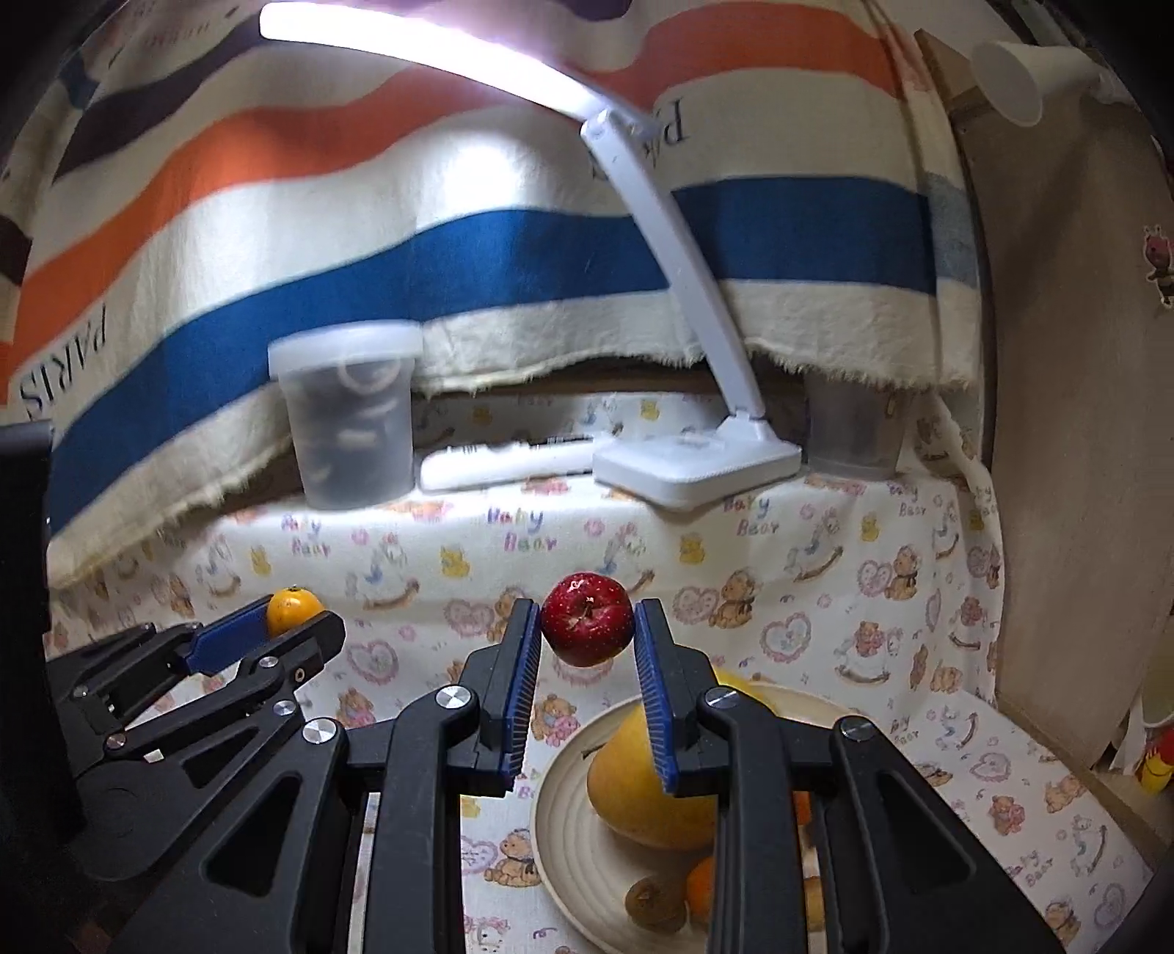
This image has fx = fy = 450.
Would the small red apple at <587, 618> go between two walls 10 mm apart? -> no
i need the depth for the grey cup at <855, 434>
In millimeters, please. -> approximately 275 mm
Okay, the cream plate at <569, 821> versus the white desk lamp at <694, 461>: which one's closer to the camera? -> the cream plate
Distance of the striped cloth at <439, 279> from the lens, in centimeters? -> approximately 25 cm
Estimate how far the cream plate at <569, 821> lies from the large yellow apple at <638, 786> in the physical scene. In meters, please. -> approximately 0.07 m
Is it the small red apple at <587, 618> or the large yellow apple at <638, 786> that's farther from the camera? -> the large yellow apple
